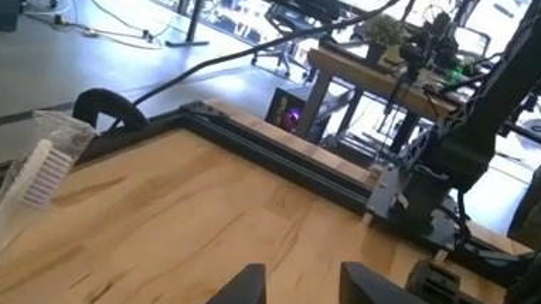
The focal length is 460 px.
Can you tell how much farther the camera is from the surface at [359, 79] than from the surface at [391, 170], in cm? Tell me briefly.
Approximately 102.7cm.
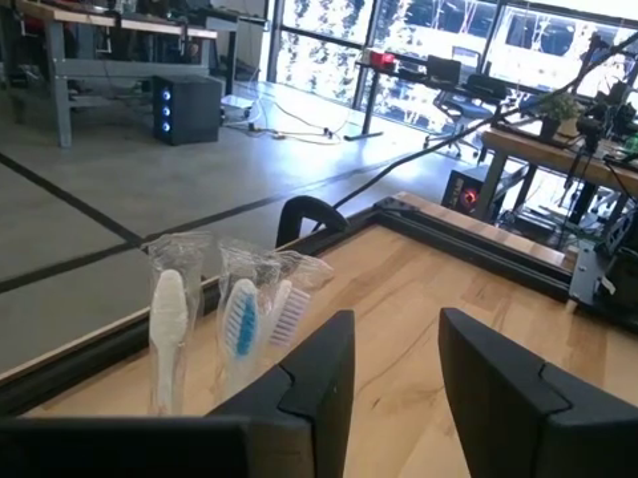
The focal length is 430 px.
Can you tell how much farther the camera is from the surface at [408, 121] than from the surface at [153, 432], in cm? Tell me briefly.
Approximately 471.7cm.
